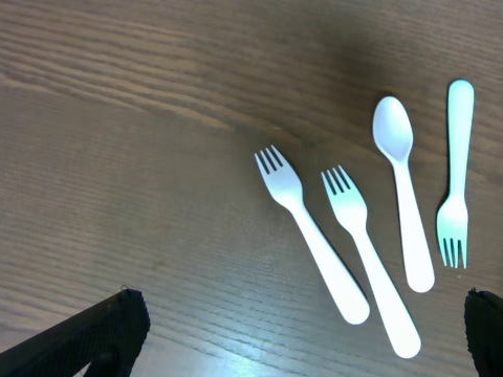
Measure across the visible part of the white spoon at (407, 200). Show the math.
Actual span ≈ 16.2 cm
Edges: (385, 98), (427, 290)
Span in pixels = √((427 - 385)² + (290 - 98)²) = 197 px
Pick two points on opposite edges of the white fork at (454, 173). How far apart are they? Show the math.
Actual span ≈ 16.0 cm
Edges: (450, 266), (459, 80)
Span in pixels = √((459 - 450)² + (266 - 80)²) = 186 px
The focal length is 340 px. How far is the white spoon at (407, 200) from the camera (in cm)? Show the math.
Depth = focal length × actual span / span in pixels = 340 × 16.2 / 197 = 28.0 cm
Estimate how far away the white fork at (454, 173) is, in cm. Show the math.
Depth = focal length × actual span / span in pixels = 340 × 16.0 / 186 = 29.2 cm
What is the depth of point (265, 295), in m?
0.270
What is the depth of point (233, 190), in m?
0.282
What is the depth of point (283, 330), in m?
0.267
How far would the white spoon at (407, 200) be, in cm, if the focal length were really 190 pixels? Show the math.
Depth = focal length × actual span / span in pixels = 190 × 16.2 / 197 = 15.6 cm
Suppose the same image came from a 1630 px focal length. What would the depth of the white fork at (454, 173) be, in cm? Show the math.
Depth = focal length × actual span / span in pixels = 1630 × 16.0 / 186 = 140.2 cm
